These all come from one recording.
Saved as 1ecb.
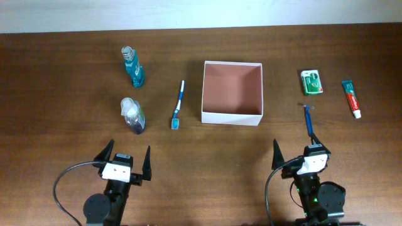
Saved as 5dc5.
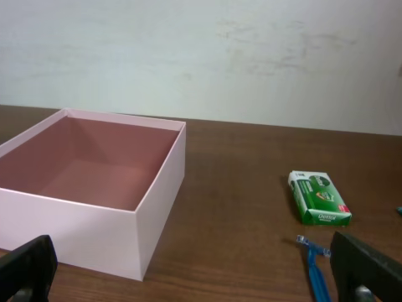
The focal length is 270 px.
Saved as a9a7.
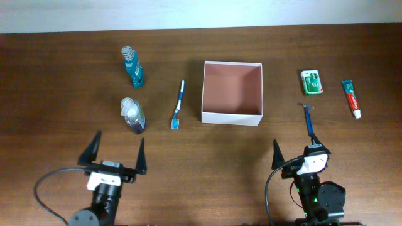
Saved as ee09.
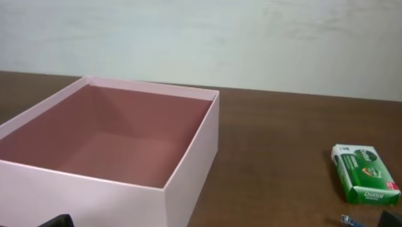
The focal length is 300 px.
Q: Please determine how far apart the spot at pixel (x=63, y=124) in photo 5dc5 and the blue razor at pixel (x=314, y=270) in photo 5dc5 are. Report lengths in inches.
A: Roughly 15.1 in.
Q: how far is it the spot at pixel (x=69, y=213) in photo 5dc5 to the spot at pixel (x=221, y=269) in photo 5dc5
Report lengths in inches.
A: Straight line: 6.4 in.
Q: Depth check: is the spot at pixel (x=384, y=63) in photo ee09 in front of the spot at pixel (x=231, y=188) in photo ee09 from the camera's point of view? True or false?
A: false
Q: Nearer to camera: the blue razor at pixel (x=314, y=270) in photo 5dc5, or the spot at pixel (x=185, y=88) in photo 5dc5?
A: The blue razor at pixel (x=314, y=270) in photo 5dc5 is nearer.
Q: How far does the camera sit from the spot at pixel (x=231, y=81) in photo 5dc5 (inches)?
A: Depth: 23.1 in.
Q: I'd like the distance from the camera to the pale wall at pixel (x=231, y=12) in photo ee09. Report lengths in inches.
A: It's roughly 22.2 in from the lens.
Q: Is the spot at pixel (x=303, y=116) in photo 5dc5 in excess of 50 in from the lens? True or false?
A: false
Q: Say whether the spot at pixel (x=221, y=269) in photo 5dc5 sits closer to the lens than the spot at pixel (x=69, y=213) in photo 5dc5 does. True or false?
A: false
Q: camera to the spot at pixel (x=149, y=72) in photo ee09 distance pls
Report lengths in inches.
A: 25.9 in.
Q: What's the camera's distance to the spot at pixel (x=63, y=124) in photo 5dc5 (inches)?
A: Close to 15.9 in.
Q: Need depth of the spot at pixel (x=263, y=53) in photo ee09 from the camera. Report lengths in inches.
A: Maybe 23.1 in.
